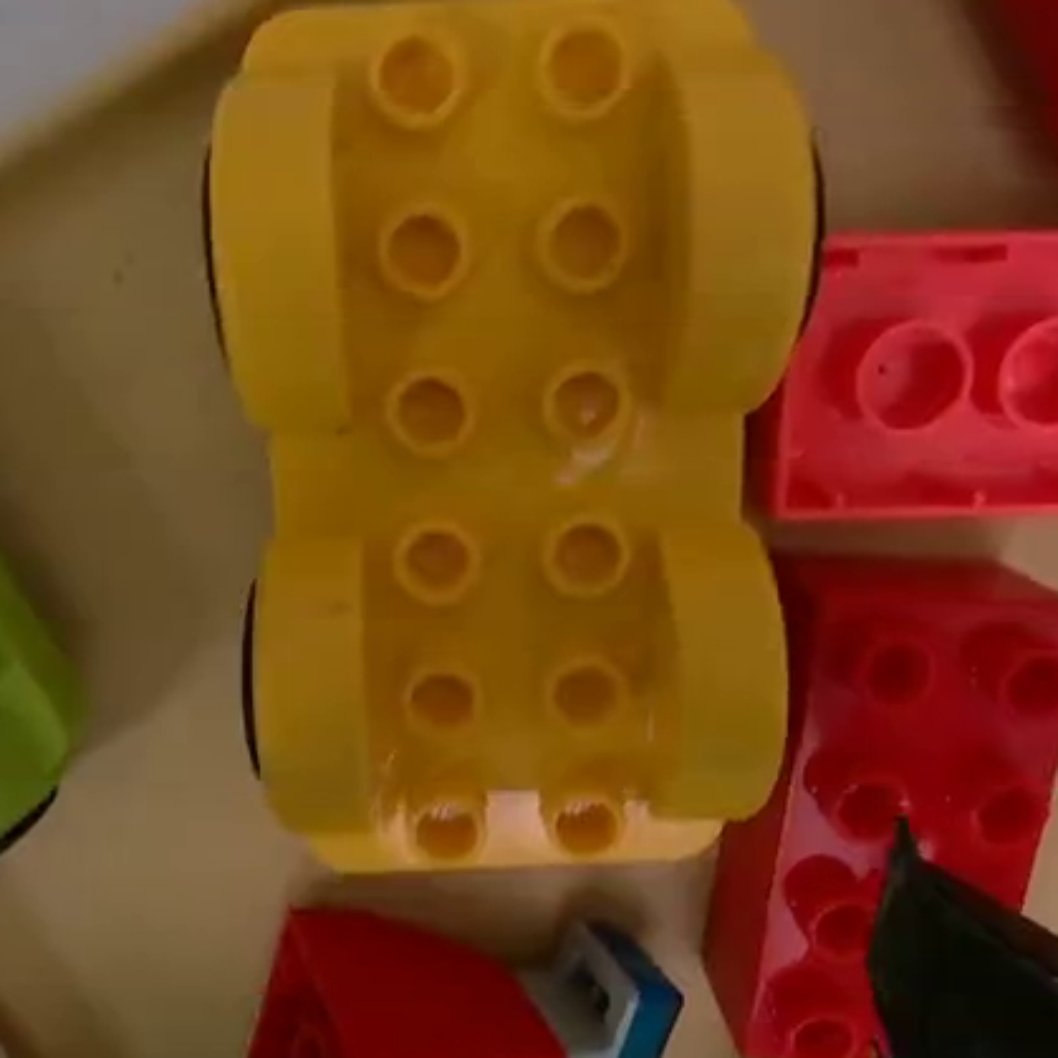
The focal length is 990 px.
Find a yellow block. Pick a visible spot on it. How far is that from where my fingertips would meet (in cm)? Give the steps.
Where the fingertips would meet: pixel (410, 917), depth ≈ 9.5 cm
Yellow block: pixel (516, 223), depth ≈ 10.0 cm
Forward = object depth − fingertip depth = 10.0 − 9.5 = 0.5 cm
Right of the fingertips ≈ 1.1 cm
Down from the fingertips ≈ -6.9 cm
Total distance = √(forward² + right² + down²) = √(0.5² + 1.1² + (-6.9)²) = 7.0 cm
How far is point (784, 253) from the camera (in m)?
0.091
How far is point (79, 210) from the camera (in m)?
0.121
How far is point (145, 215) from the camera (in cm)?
12.1
